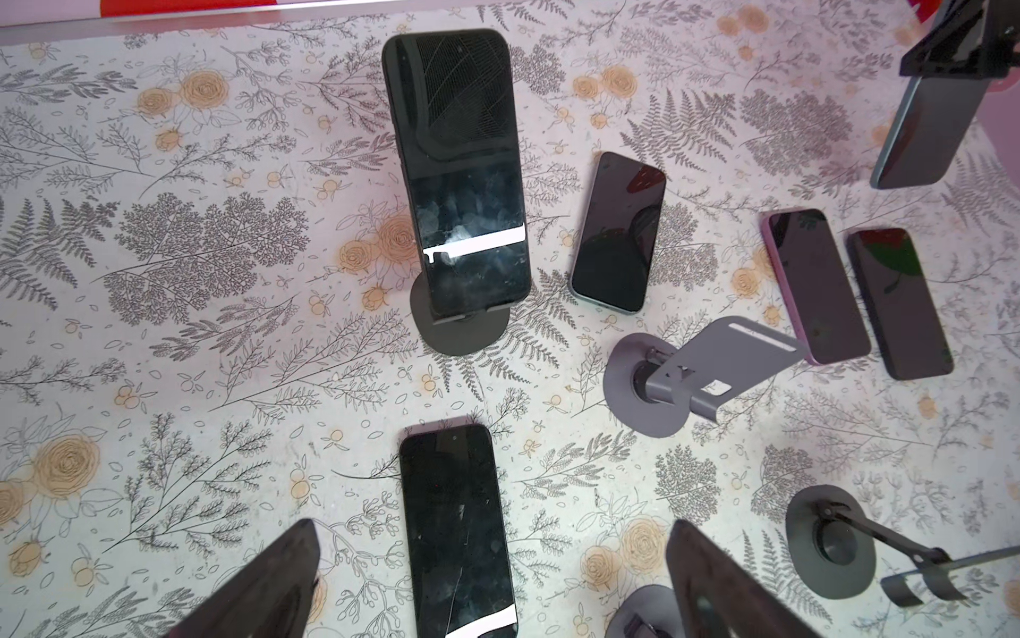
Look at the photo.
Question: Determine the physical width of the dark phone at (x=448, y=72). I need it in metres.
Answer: 0.07 m

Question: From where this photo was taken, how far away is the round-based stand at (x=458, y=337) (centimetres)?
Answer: 30 cm

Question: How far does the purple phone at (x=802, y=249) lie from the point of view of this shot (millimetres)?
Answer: 344 mm

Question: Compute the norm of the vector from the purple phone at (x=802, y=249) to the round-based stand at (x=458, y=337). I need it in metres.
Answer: 0.34 m

